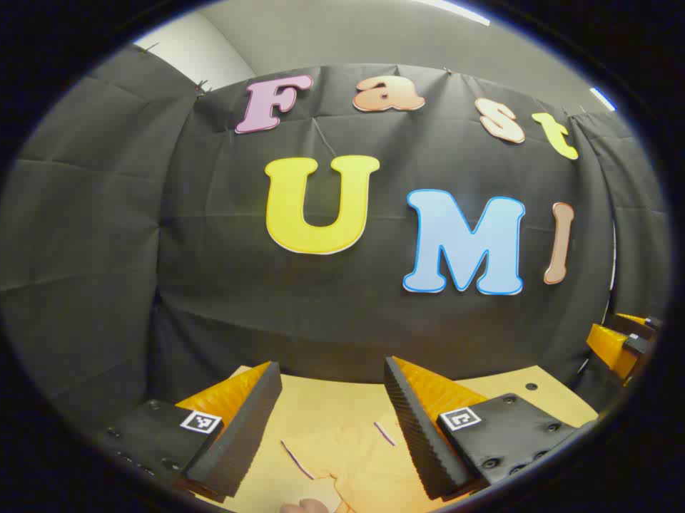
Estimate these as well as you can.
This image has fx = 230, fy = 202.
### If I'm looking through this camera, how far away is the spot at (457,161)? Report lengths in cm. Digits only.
64.8

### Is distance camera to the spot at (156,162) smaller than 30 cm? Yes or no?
No

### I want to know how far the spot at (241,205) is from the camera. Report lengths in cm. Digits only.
73.0

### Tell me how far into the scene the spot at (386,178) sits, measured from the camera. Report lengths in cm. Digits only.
68.6

